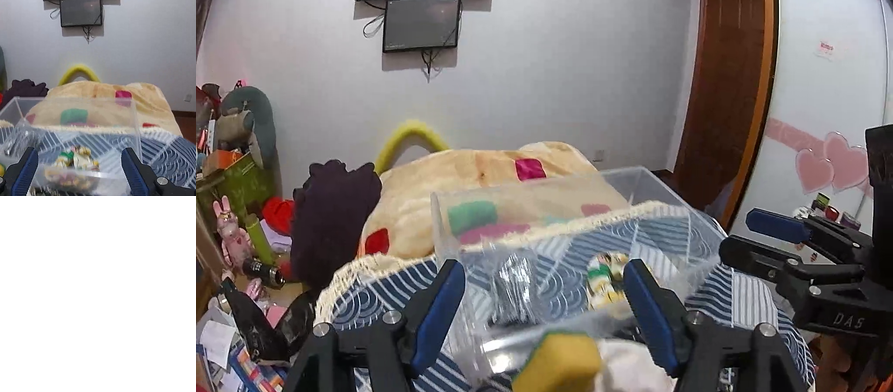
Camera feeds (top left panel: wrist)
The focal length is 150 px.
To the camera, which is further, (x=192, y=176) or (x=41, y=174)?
(x=192, y=176)

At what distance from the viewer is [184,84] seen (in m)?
1.551

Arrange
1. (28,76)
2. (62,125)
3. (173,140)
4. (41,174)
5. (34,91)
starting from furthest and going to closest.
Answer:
(28,76) > (34,91) > (62,125) > (173,140) > (41,174)

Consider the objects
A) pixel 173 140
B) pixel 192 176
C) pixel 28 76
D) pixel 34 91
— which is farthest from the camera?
pixel 28 76

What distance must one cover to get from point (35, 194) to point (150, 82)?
1.576 m

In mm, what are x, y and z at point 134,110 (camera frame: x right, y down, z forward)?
(61, 20, 247)

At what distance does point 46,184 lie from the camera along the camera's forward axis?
7.52 inches

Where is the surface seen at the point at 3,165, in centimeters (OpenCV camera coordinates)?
(-12.6, 9.0, 16.3)

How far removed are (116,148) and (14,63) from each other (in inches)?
67.35

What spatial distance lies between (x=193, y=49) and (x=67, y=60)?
136.9 cm

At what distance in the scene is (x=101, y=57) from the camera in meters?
1.512

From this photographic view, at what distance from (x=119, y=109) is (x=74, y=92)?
510 mm

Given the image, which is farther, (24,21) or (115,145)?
(24,21)

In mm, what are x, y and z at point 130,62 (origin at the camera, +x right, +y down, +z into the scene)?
(328, -365, 1509)

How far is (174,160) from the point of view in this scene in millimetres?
222

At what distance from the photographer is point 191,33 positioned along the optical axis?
1.307m

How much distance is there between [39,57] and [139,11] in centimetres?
113.5

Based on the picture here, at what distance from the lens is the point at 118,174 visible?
15.2 centimetres

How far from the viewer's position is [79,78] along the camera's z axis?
1602 mm

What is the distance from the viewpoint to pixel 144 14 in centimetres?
129.3

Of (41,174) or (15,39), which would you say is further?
(15,39)

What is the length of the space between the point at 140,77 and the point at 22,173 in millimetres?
1594

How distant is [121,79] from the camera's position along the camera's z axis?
1.590 metres
